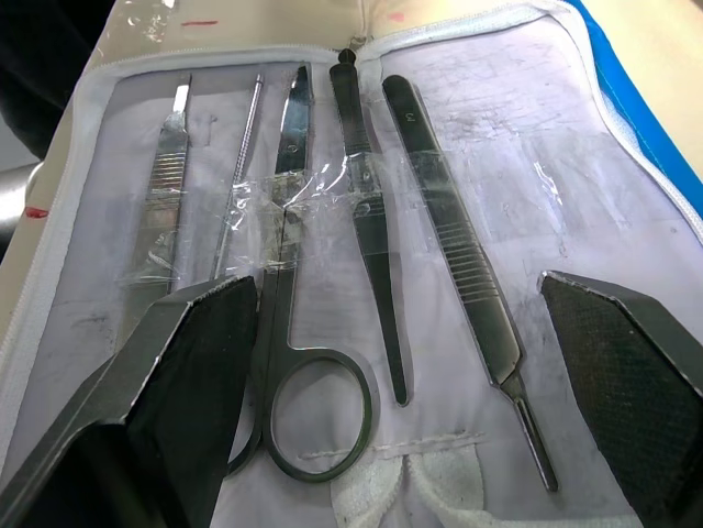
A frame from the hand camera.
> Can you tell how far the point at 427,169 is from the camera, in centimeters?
About 12.0 cm from the camera.
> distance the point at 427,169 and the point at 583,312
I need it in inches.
Approximately 2.2 in.
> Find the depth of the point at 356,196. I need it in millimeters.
The point at 356,196 sits about 117 mm away.
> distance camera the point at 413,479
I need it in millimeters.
About 81 mm from the camera.
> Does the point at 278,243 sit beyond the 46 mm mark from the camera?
Yes
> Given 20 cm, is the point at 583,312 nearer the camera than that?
Yes
